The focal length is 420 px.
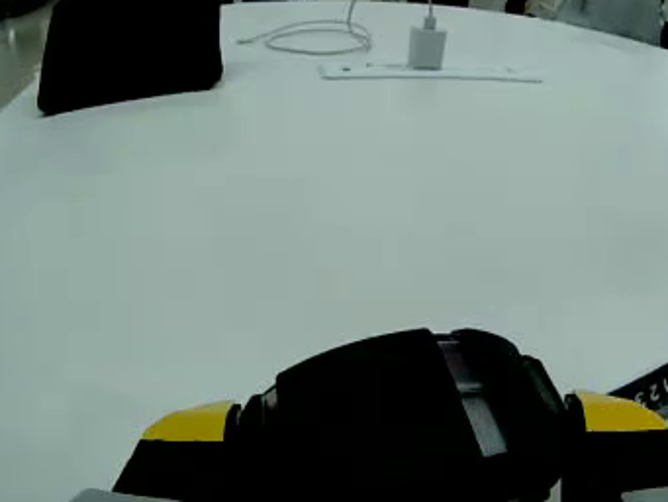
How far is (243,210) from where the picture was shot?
0.842 feet

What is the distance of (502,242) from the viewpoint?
0.234m

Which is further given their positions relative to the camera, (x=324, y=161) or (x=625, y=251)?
(x=324, y=161)

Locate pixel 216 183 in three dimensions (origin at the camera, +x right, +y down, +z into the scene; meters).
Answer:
(-0.083, -0.044, 0.280)

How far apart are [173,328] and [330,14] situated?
74.9 centimetres

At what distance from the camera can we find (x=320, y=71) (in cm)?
46.0

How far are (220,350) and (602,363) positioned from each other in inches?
7.00

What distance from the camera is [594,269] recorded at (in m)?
0.212

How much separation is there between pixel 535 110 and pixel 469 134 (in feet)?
0.406

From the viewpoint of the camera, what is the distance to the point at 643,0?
1.129m

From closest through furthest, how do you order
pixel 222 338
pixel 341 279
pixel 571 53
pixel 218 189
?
pixel 222 338
pixel 341 279
pixel 218 189
pixel 571 53

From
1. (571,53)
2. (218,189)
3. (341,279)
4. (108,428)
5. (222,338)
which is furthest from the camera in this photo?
(571,53)

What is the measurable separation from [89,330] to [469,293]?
0.645 ft

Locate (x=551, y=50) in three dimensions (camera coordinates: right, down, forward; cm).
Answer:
(40.9, -38.6, 65.5)

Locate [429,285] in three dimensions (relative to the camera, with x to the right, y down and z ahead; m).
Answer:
(0.049, 0.018, 0.210)

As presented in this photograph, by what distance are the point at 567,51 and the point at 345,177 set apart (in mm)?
682

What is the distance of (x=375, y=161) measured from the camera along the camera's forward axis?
0.302 metres

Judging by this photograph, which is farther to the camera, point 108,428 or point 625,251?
point 625,251

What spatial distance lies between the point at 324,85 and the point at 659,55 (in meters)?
1.132

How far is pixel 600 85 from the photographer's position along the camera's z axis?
50.9 cm

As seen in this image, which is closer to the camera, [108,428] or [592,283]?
[108,428]

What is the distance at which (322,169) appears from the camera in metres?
0.293

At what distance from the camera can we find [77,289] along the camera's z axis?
20.4cm
